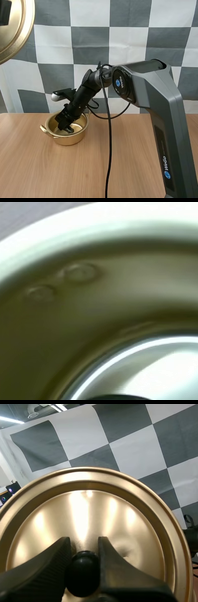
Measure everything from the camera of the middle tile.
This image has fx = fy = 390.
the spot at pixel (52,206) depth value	205 mm
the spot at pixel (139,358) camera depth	156 mm
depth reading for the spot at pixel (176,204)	93 mm
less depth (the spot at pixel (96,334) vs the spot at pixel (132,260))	the spot at pixel (132,260)
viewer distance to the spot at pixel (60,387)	162 mm
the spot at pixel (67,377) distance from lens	161 mm
